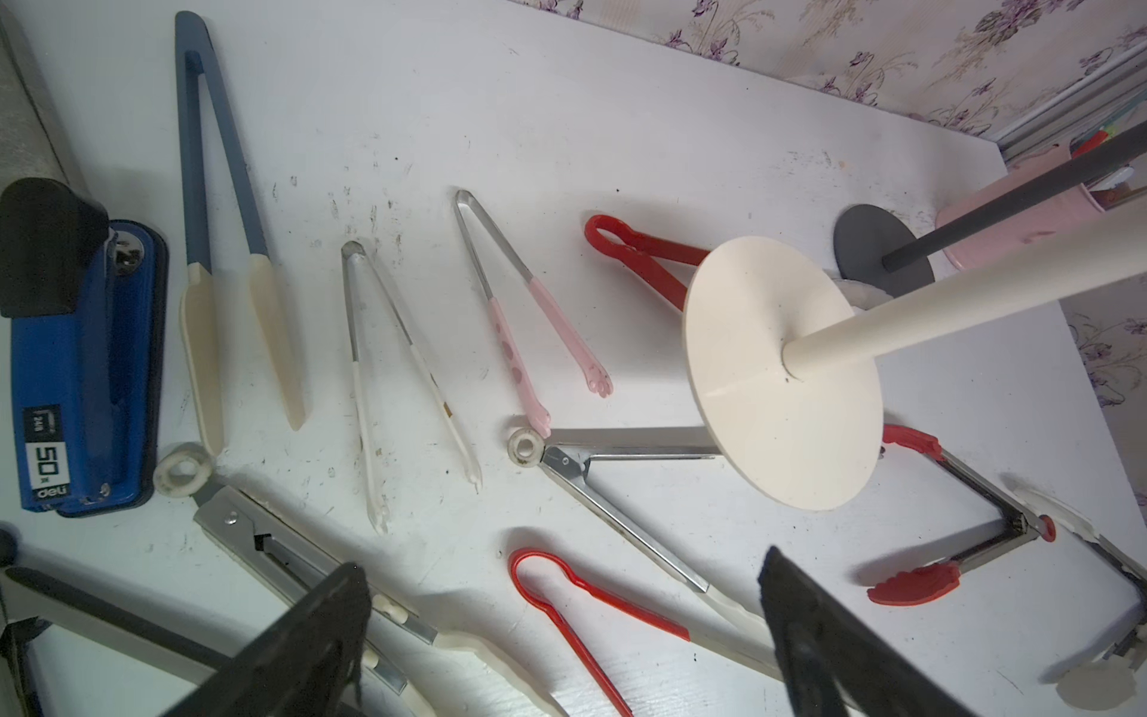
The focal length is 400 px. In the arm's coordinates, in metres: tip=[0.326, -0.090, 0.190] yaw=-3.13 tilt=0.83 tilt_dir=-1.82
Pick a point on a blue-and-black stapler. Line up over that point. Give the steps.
Blue-and-black stapler: pixel (97, 384)
Where the gripper would land: (492, 529)
Gap right in the image ≈ -0.197 m
Gap up in the image ≈ 0.067 m
Image right, in the arm's axes = (cos(yaw), sin(yaw)) = (cos(-3.13), sin(-3.13)) = (-1.000, -0.012)
Image up, in the arm's axes = (-sin(yaw), cos(yaw)) = (0.012, -1.000)
Move = gap right × image right + gap up × image up = -0.197 × (-1.000, -0.012) + 0.067 × (0.012, -1.000) = (0.198, -0.065) m
Goal = tip + move = (0.326, -0.090) + (0.198, -0.065) = (0.524, -0.155) m
Length of the move = √(0.198² + (-0.065)²) = 0.208 m
Already lined up (within 0.02 m)? 0.208 ≥ 0.02, so no
